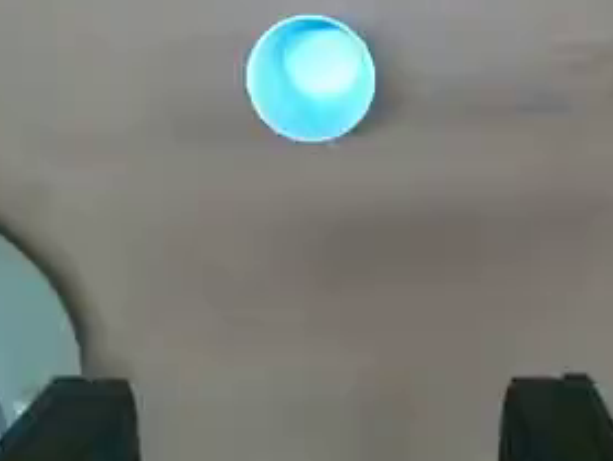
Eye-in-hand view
Query: Find the distance between point (228, 287) and the camera. (in centimeters) Roughly is fine.
Result: 64 cm
Query: Estimate the camera's range to point (184, 219). (in centimeters) Roughly is fine.
Result: 63 cm
Query: How distant is point (16, 270) from point (554, 245), in centimeters? Roughly is fine.
Result: 38 cm
Query: i need the depth for point (16, 270)
(in centimeters) Roughly is fine.
Result: 61 cm
Query: If you stretched a string from point (323, 358) straight to point (228, 287), how long would it be, in centimeters? Roughly is fine.
Result: 9 cm
